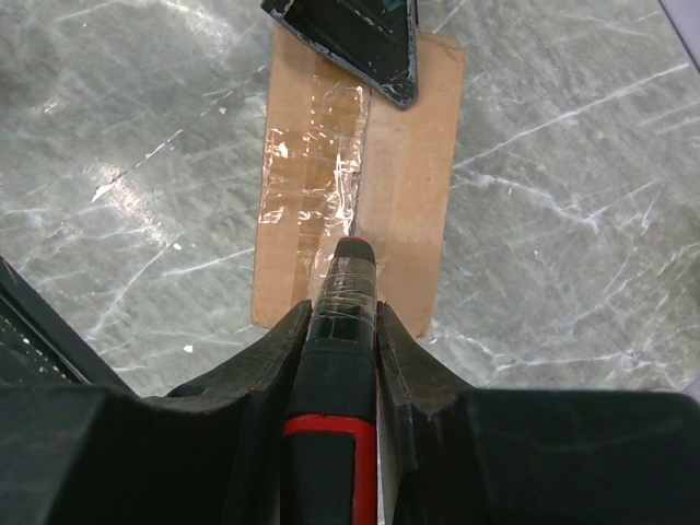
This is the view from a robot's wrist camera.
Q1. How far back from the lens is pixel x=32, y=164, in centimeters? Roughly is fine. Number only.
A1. 41

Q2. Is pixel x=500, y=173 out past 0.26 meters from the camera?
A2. Yes.

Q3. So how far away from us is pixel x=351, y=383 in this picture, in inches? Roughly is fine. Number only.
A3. 4

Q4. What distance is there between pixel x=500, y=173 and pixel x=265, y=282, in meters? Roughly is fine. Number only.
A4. 0.33

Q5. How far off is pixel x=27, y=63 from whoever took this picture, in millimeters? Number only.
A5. 394

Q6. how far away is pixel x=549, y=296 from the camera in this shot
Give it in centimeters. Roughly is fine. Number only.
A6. 50

